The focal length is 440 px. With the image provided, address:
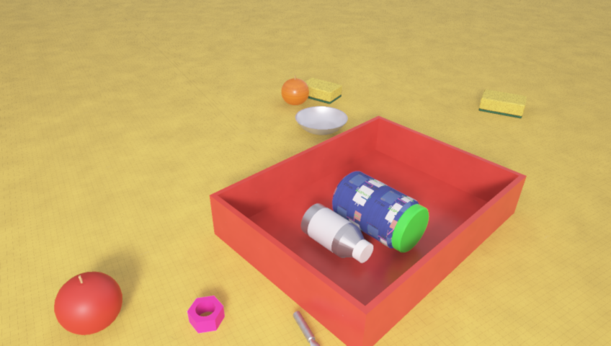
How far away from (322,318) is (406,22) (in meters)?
1.52

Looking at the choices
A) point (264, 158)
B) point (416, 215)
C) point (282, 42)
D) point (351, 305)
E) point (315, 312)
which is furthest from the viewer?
point (282, 42)

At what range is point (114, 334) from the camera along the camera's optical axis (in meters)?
0.54

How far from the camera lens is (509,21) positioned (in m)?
1.82

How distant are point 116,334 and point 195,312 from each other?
0.10 metres

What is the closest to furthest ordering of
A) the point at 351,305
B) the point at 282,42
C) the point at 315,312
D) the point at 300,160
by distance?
the point at 351,305 < the point at 315,312 < the point at 300,160 < the point at 282,42

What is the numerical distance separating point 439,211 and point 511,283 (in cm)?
16.9

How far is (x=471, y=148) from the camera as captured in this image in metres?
0.94

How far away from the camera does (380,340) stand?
0.54 m

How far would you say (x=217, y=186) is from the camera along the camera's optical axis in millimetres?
809

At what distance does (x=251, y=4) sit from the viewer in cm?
203.3

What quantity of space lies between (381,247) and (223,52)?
1001 mm

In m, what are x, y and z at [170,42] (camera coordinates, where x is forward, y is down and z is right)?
(1.533, -0.448, -0.465)

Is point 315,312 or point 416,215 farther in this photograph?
point 416,215

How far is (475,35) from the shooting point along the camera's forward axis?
64.91 inches

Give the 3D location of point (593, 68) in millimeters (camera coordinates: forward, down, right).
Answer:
(1359, -318, 879)

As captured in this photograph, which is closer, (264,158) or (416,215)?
(416,215)

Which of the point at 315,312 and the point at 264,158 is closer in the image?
the point at 315,312

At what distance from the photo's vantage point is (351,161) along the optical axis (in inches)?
34.47

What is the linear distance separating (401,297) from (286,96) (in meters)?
0.66

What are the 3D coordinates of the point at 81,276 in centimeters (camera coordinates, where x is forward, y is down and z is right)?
(53.0, 12.3, -26.7)

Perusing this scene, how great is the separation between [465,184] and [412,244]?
0.668ft

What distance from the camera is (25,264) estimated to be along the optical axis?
0.64 metres
